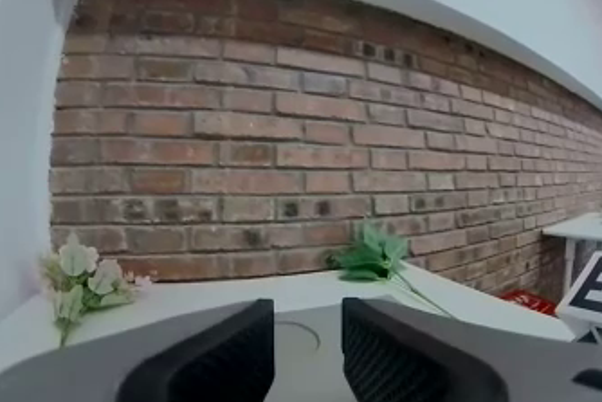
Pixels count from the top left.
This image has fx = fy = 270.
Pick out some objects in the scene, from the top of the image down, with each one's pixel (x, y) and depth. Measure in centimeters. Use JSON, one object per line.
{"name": "pale pink flower", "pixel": [74, 258], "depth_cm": 33.4}
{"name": "pale pink flower", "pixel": [109, 276], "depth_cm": 35.9}
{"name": "red object", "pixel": [519, 296], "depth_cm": 81.5}

